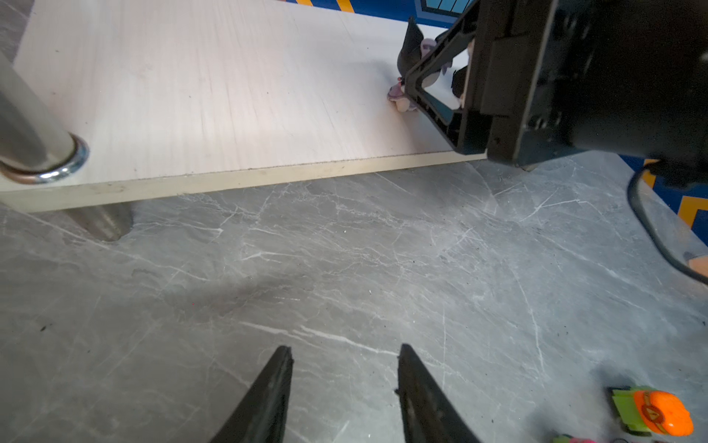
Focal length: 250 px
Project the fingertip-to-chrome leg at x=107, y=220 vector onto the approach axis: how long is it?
7.4 cm
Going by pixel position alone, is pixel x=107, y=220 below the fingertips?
No
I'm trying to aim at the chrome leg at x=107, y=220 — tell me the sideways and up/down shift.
Left: 14.8 cm; up: 1.7 cm
